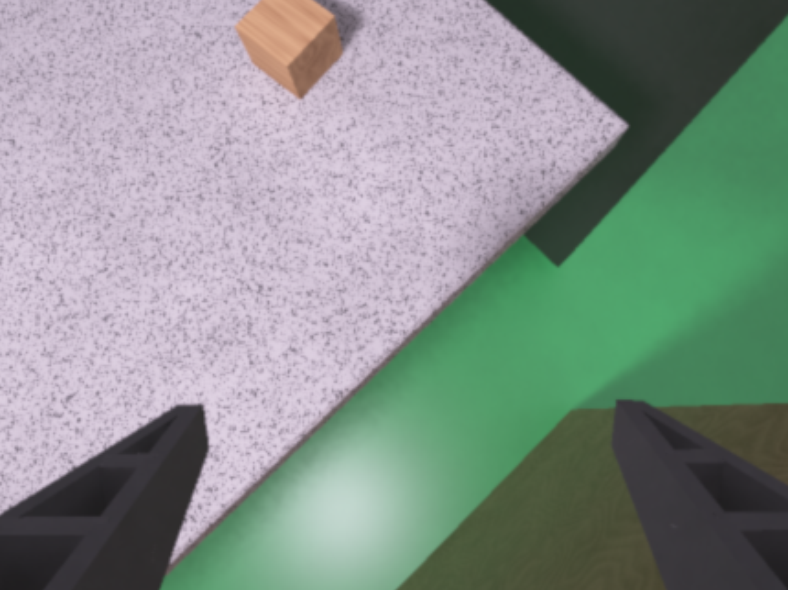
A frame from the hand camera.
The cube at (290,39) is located 21.4 centimetres from the end effector's fingertips.
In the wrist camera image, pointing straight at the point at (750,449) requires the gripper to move down.
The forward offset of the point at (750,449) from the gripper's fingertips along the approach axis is 23.8 centimetres.
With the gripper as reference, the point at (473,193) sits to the right.
